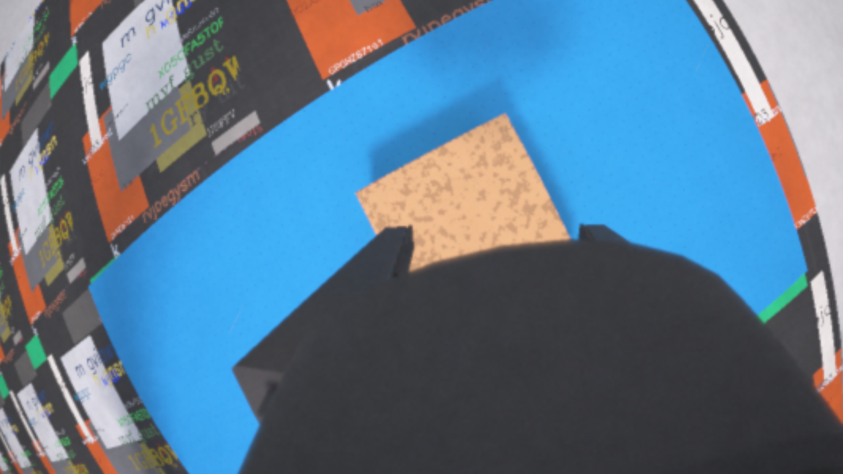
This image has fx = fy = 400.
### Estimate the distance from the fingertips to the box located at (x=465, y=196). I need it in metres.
0.078 metres

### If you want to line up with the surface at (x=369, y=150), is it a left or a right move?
left

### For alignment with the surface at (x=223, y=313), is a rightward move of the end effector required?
no

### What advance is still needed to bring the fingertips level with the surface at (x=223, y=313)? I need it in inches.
3.3 inches

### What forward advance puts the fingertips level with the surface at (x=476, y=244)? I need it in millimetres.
67 millimetres

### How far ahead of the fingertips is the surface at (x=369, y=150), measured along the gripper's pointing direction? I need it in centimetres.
12.0 centimetres

